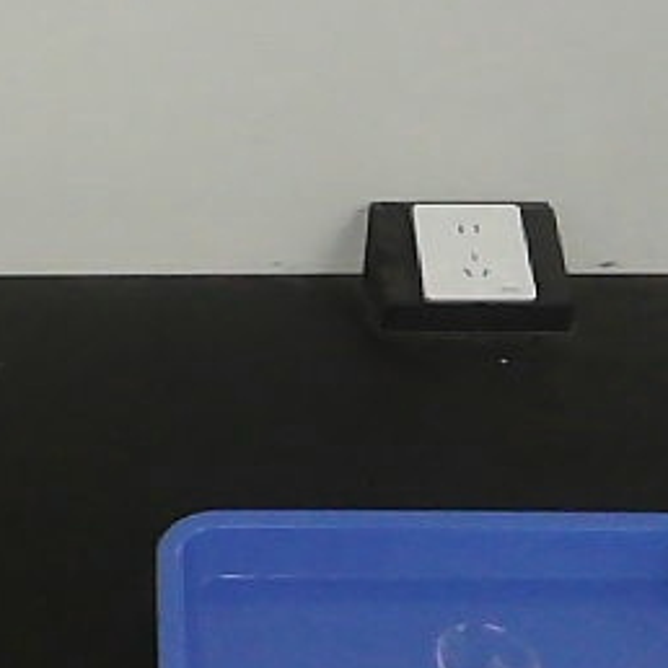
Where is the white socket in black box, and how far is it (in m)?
(428, 265), 0.988 m
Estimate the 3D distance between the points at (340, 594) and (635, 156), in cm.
48.8
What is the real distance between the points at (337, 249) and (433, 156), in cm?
11.1
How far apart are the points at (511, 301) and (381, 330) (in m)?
0.101
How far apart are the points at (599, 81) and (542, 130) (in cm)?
5.7
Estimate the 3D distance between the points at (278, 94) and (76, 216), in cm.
19.4
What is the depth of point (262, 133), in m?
1.017
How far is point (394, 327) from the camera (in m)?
0.979
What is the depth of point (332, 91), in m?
1.002
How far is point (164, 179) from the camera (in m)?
1.038
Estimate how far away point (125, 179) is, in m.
1.038
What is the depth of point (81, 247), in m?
1.060
